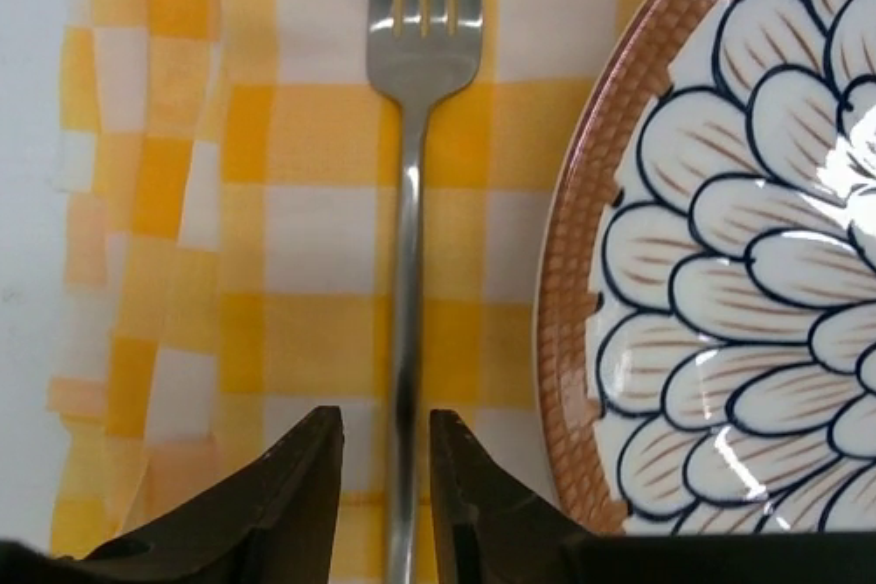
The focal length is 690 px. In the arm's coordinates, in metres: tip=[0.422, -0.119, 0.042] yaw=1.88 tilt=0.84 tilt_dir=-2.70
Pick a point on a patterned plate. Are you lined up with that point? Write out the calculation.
Patterned plate: at (756, 310)
Spot straight below the gripper: (403, 411)
Gap right in the image: about 0.077 m
Gap up in the image: about 0.024 m
Image right, in the arm's axes = (cos(yaw), sin(yaw)) = (cos(1.88), sin(1.88)) = (-0.304, 0.953)
Image up, in the arm's axes = (-sin(yaw), cos(yaw)) = (-0.953, -0.304)
Move = gap right * image right + gap up * image up = 0.077 * (-0.304, 0.953) + 0.024 * (-0.953, -0.304) = (-0.046, 0.066) m
Target = tip + move = (0.422, -0.119) + (-0.046, 0.066) = (0.376, -0.053) m
Length of the move = sqrt((-0.046)^2 + 0.066^2) = 0.080 m
Lined up (within 0.02 m)? 0.080 >= 0.02, so no
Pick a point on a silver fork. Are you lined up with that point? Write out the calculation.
Silver fork: at (425, 11)
Spot straight below the gripper: (403, 411)
Gap right in the image: about 0.006 m
Gap up in the image: about 0.090 m
Image right, in the arm's axes = (cos(yaw), sin(yaw)) = (cos(1.88), sin(1.88)) = (-0.304, 0.953)
Image up, in the arm's axes = (-sin(yaw), cos(yaw)) = (-0.953, -0.304)
Move = gap right * image right + gap up * image up = 0.006 * (-0.304, 0.953) + 0.090 * (-0.953, -0.304) = (-0.088, -0.022) m
Target = tip + move = (0.422, -0.119) + (-0.088, -0.022) = (0.334, -0.141) m
Length of the move = sqrt((-0.088)^2 + (-0.022)^2) = 0.091 m
Lined up (within 0.02 m)? 0.091 >= 0.02, so no
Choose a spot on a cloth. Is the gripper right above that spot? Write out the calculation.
Cloth: at (231, 144)
Spot straight below the gripper: (403, 411)
Gap right in the image: about -0.041 m
Gap up in the image: about 0.062 m
Image right, in the arm's axes = (cos(yaw), sin(yaw)) = (cos(1.88), sin(1.88)) = (-0.304, 0.953)
Image up, in the arm's axes = (-sin(yaw), cos(yaw)) = (-0.953, -0.304)
Move = gap right * image right + gap up * image up = -0.041 * (-0.304, 0.953) + 0.062 * (-0.953, -0.304) = (-0.047, -0.058) m
Target = tip + move = (0.422, -0.119) + (-0.047, -0.058) = (0.375, -0.177) m
Length of the move = sqrt((-0.047)^2 + (-0.058)^2) = 0.075 m
Lined up (within 0.02 m)? 0.075 >= 0.02, so no
